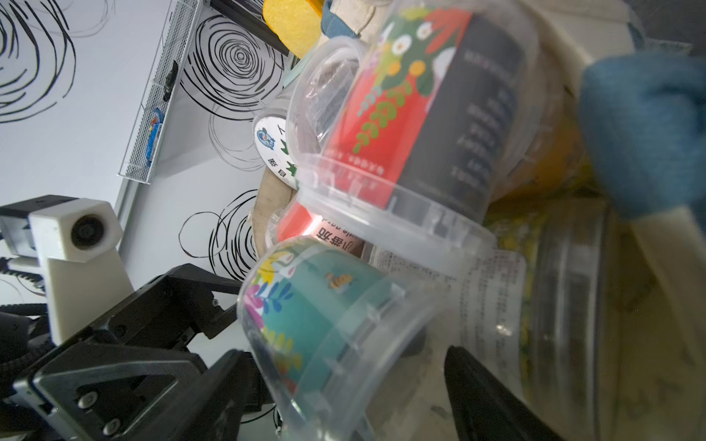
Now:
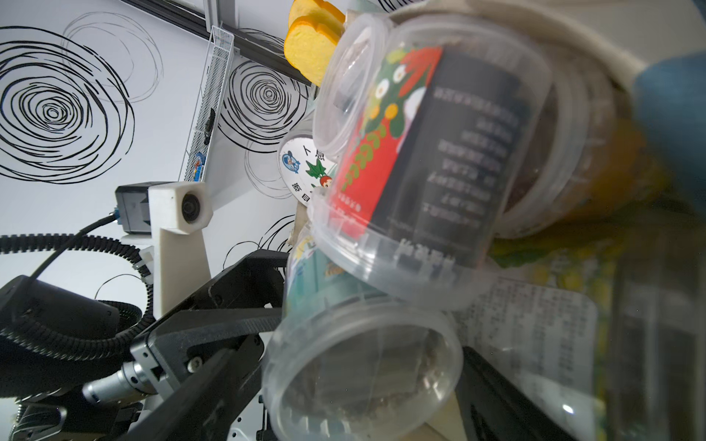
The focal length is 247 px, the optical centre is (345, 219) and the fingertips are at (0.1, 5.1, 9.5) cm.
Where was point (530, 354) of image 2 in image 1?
[475, 304]
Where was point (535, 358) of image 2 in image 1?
[479, 306]
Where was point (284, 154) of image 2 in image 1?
[259, 130]
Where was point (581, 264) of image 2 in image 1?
[516, 230]
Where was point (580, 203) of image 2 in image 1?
[526, 181]
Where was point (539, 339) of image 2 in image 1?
[482, 290]
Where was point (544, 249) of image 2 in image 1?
[490, 220]
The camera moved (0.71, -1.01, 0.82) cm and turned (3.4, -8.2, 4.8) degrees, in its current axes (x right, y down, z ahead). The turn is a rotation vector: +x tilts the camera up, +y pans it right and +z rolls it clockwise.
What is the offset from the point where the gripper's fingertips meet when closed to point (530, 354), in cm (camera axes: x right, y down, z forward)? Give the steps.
In image 1: (475, 304)
Lens distortion: small
Corrected for the turn = (475, 304) rotated by (-3.4, 8.2, -4.8) degrees = (536, 316)
Disparity in y = 316 - 354 = -38 px
Pixels from centre = 316 - 219 = 97 px
Depth = (focal length * move down - pixels from centre * move ahead) / disparity = (247 * (-1.01) - 97 * 0.82) / (-38) = (-249.47 - 79.54) / (-38) = -329.01 / (-38) = 8.7 cm
Right of the camera: about 6.6 cm
Down from the camera: about 4.4 cm
From the fingertips = (right, down, depth) - fingertips = (6.6, 4.4, 8.7) - (0.1, 5.1, 9.5) = (6.5, -0.7, -0.8) cm
Between the fingers? no
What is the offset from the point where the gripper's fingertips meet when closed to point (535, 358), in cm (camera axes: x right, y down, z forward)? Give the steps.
In image 1: (479, 306)
Lens distortion: small
Corrected for the turn = (479, 306) rotated by (-3.4, 8.2, -4.8) degrees = (542, 318)
Disparity in y = 318 - 358 = -40 px
Pixels from centre = 318 - 219 = 99 px
Depth = (focal length * move down - pixels from centre * move ahead) / disparity = (247 * (-1.01) - 99 * 0.82) / (-40) = (-249.47 - 81.18) / (-40) = -330.65 / (-40) = 8.3 cm
Right of the camera: about 6.4 cm
Down from the camera: about 4.3 cm
From the fingertips = (right, down, depth) - fingertips = (6.4, 4.3, 8.3) - (0.1, 5.1, 9.5) = (6.3, -0.8, -1.2) cm
Between the fingers? no
